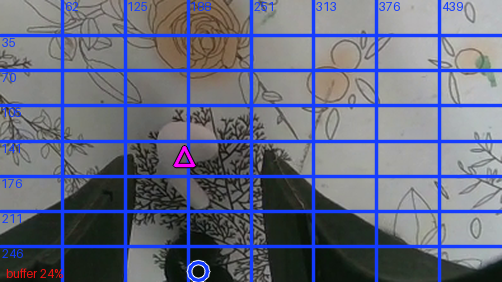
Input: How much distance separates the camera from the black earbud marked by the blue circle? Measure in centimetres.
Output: 16.8
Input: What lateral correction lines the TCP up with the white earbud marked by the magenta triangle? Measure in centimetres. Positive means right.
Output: -0.4
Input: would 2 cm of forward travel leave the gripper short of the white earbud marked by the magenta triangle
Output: No
